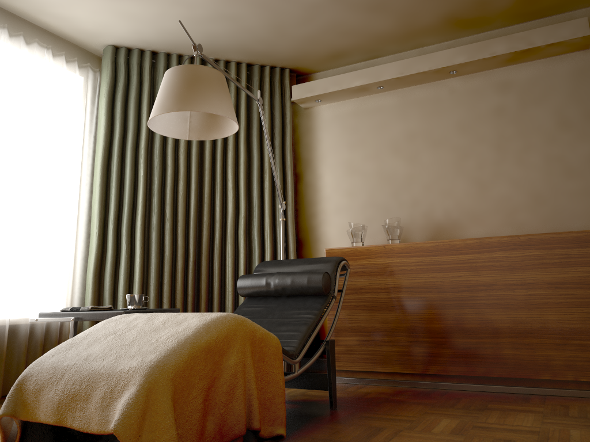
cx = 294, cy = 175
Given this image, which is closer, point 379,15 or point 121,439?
point 121,439

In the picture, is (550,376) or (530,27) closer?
(550,376)

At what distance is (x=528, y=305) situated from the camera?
2953 mm

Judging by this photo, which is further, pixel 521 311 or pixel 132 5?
pixel 132 5

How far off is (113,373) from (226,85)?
4.83 feet

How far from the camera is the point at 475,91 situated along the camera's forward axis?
3.78 meters

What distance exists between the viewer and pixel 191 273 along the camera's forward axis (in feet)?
12.2

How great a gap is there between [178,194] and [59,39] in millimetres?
1431

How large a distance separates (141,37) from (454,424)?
3208 mm

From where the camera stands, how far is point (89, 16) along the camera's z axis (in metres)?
3.50

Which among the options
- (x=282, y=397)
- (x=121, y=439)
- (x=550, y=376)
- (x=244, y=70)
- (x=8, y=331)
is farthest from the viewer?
(x=244, y=70)

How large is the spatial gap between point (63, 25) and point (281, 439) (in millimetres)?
3072

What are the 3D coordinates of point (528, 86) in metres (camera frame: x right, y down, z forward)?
(1.66, -0.63, 3.62)

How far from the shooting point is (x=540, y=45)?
341 centimetres

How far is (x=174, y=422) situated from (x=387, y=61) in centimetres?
332

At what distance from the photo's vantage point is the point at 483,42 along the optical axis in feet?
11.8

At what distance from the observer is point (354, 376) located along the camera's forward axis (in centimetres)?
337

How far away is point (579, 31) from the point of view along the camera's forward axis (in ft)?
10.9

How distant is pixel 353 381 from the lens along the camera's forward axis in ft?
11.0

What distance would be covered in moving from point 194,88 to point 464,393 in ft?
7.50

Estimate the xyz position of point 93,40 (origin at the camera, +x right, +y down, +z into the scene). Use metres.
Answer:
(-1.51, -1.01, 3.81)

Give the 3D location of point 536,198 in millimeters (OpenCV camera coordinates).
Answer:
(1634, 156, 3449)

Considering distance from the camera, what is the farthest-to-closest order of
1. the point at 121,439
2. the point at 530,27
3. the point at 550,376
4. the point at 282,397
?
the point at 530,27 > the point at 550,376 > the point at 282,397 > the point at 121,439
